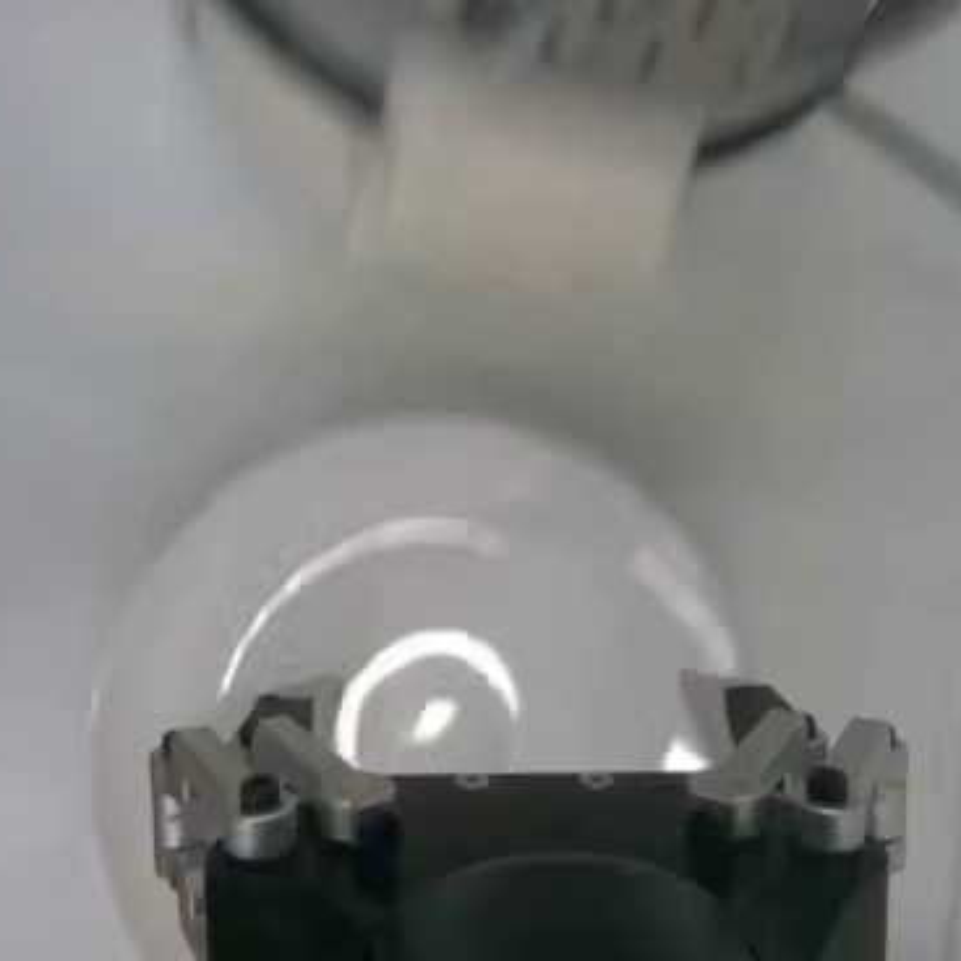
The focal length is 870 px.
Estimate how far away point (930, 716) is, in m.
0.467
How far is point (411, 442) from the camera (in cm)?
39.6
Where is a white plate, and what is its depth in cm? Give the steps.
Location: (434, 562)
Edge pixels: (94, 757), (681, 537)
Size in the image = √((681 − 94)² + (757 − 537)²) = 627 px
Physical size ≈ 28.7 cm
Distance from the camera = focal length × physical size ÷ size in the image = 870 × 28.7 ÷ 627 = 39.8 cm
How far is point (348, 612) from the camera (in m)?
0.398
